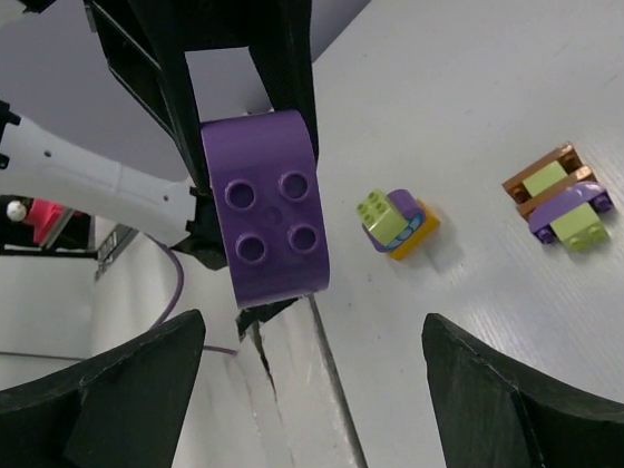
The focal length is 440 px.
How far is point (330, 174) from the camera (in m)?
0.598
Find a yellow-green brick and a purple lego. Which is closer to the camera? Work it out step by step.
Yellow-green brick: at (381, 217), depth ~ 41.8 cm
Purple lego: at (260, 155), depth ~ 13.0 cm
Compare the depths: 13.0 < 41.8
Answer: purple lego
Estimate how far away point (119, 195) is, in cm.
46.0
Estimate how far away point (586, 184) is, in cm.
34.2
